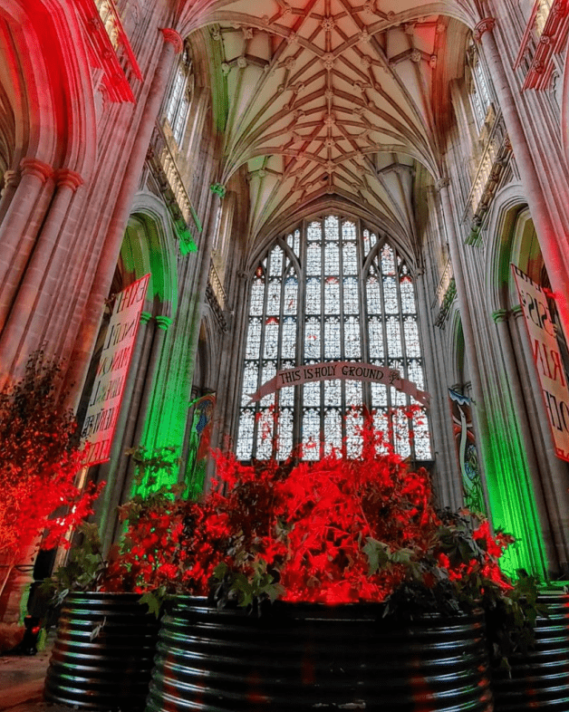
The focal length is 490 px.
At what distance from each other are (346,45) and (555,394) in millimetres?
14394

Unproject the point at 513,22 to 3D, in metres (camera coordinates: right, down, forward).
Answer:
(4.99, -7.29, 9.81)

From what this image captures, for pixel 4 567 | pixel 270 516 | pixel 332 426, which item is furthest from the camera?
pixel 332 426

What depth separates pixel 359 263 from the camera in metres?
22.4

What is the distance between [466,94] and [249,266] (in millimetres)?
11098

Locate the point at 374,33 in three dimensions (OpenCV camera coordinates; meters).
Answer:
(2.97, -10.66, 15.19)

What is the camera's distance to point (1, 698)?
3283 mm

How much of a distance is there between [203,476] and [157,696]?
13046 millimetres

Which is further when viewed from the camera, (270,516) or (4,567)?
(4,567)

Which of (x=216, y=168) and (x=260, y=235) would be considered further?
(x=260, y=235)

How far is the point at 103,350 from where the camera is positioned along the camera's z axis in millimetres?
8079

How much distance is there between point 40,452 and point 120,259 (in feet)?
21.8

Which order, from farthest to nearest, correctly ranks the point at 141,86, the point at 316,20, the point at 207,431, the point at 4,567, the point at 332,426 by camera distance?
1. the point at 332,426
2. the point at 316,20
3. the point at 141,86
4. the point at 207,431
5. the point at 4,567

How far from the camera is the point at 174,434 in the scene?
12.3 m

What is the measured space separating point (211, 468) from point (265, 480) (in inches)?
491

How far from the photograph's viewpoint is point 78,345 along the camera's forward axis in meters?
7.55

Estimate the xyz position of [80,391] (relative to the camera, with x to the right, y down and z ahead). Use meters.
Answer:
(-2.95, 0.49, 7.39)

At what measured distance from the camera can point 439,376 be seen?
1772 centimetres

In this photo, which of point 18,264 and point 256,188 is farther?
point 256,188

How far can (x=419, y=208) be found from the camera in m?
20.7

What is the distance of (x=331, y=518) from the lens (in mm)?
3275

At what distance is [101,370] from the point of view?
25.7 feet

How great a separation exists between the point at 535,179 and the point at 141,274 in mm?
8674
